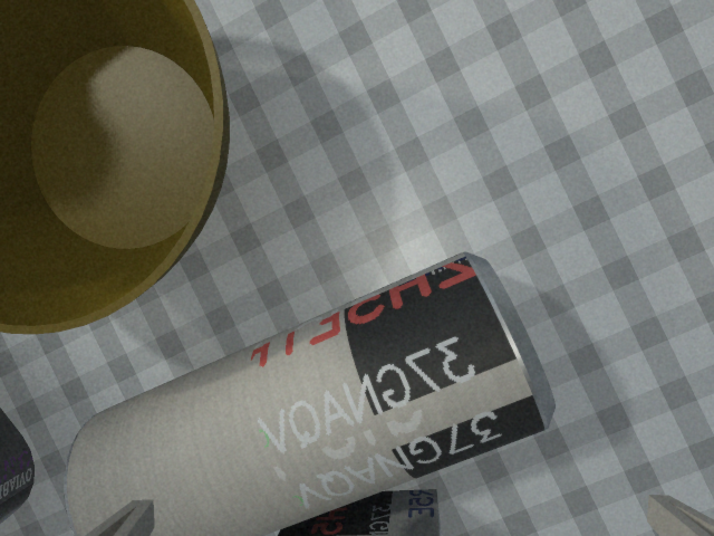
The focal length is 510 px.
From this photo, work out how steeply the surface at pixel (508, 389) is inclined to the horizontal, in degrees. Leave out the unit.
10

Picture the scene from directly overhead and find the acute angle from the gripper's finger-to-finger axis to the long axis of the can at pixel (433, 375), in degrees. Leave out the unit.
25

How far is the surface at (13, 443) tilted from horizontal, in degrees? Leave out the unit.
90

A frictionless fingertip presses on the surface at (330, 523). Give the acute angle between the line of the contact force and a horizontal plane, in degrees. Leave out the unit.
0

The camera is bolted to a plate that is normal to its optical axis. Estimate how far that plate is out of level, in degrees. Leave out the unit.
8

